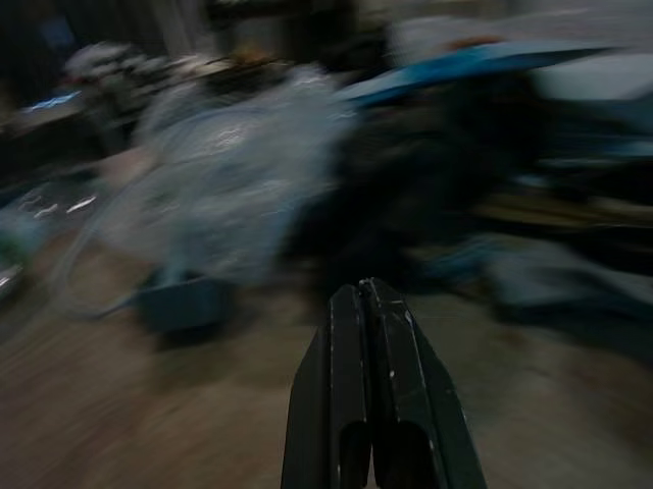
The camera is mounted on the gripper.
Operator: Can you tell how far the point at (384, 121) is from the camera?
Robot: From the viewpoint of this photo, the point at (384, 121) is 221 millimeters away.
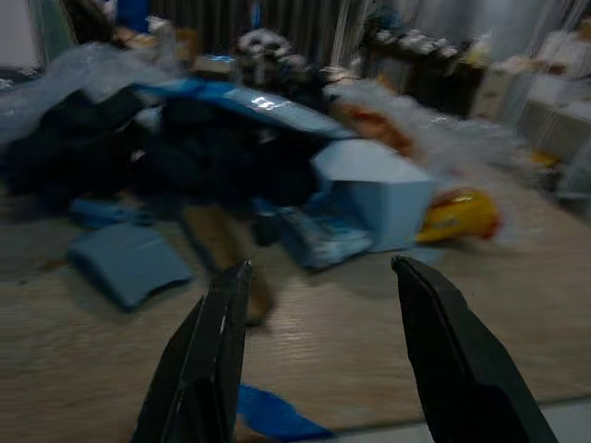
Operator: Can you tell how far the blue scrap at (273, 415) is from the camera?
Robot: From the viewpoint of this photo, the blue scrap at (273, 415) is 178 millimeters away.
